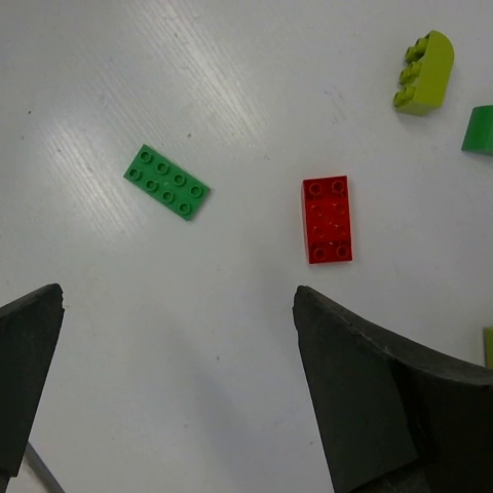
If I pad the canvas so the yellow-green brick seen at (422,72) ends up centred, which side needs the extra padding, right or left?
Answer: right
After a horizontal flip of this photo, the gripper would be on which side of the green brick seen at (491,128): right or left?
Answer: right
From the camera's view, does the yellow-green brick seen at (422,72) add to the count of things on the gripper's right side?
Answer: yes
